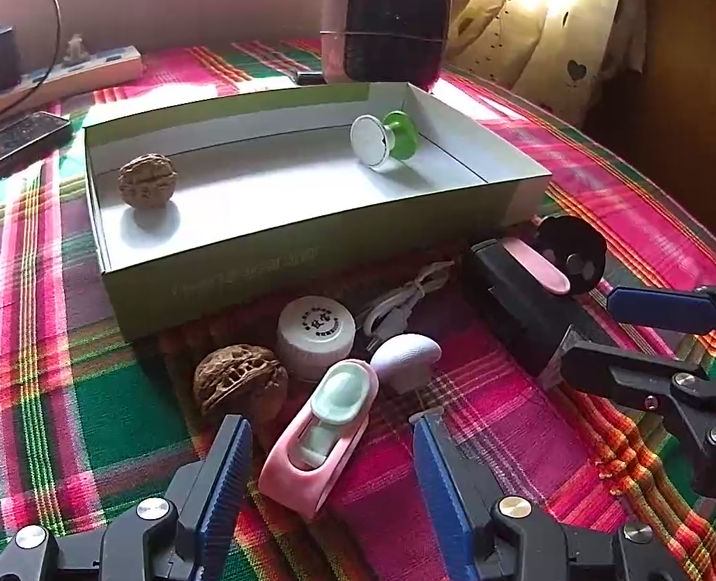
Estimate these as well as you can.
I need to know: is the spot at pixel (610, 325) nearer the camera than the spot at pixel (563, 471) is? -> No
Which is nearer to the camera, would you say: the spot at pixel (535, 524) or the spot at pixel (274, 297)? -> spot at pixel (535, 524)
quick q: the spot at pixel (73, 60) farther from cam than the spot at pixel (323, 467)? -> Yes
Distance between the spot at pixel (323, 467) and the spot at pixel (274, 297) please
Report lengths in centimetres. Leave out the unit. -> 8.3
